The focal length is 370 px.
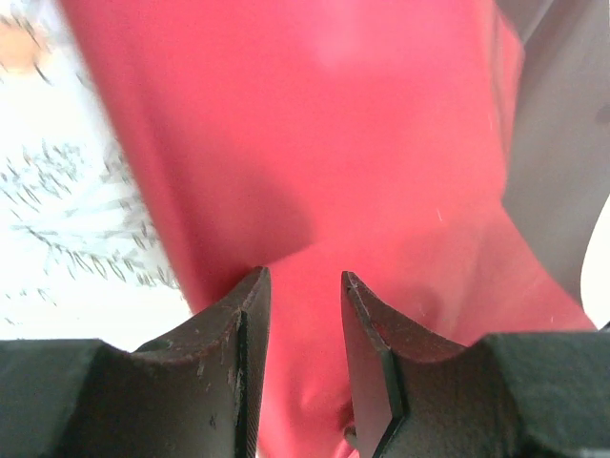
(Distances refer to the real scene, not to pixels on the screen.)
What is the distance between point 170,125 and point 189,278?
0.197 ft

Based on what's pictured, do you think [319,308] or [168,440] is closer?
[168,440]

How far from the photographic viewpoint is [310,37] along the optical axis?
0.497 feet

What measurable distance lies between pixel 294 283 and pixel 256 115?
7.8cm

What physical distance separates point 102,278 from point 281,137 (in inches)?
3.45

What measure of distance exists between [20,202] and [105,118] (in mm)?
38

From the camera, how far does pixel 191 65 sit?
0.424ft

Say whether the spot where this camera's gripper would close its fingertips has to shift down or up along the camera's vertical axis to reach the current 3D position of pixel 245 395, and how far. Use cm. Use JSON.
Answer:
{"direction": "down", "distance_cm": 2.4}

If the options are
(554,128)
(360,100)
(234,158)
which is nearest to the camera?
(234,158)

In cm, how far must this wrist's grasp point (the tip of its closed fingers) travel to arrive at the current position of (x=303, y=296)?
3.7

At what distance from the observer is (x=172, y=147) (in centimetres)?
13.3

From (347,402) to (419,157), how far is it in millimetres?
149

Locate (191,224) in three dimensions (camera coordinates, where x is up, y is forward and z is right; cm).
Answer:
(0.2, 14.4, -4.3)

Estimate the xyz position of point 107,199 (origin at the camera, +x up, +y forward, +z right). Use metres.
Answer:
(0.011, 0.132, -0.069)

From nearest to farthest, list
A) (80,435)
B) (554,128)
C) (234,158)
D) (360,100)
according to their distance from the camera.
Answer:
(80,435) < (234,158) < (360,100) < (554,128)

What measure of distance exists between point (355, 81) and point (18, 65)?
0.12 meters

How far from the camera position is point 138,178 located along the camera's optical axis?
134 millimetres

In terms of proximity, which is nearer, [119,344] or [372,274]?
[119,344]

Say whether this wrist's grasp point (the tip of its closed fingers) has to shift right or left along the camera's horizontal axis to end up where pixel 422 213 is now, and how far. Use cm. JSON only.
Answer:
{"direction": "right", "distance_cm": 6.9}

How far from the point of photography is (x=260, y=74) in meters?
0.14

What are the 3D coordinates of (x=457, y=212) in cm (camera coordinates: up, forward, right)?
(1.1, 23.9, 10.0)

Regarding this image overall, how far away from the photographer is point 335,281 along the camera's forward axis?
7.57 inches

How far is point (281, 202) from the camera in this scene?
16.2 cm

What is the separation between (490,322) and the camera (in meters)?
0.32

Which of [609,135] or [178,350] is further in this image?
[609,135]

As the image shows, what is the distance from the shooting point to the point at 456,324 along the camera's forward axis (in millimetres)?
283

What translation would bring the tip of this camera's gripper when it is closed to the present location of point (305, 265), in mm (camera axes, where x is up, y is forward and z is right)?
(2, 29, 1)
